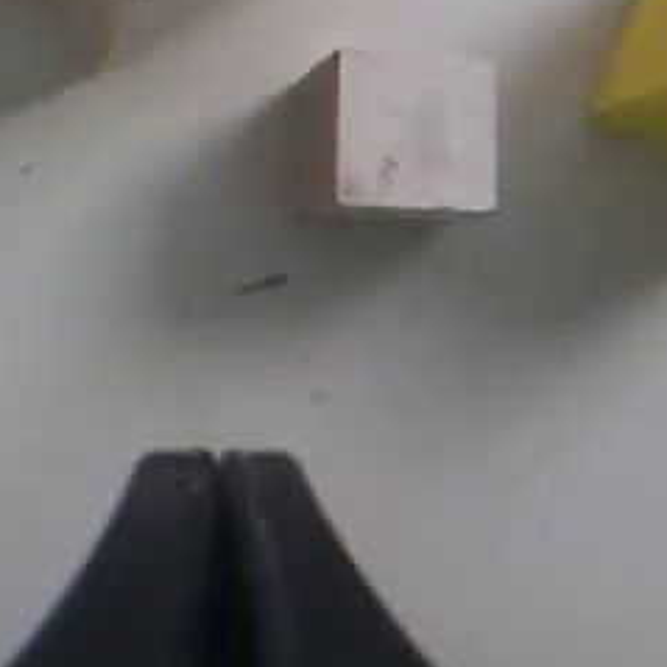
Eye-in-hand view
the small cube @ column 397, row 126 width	5 centimetres
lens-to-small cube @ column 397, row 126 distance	33 centimetres
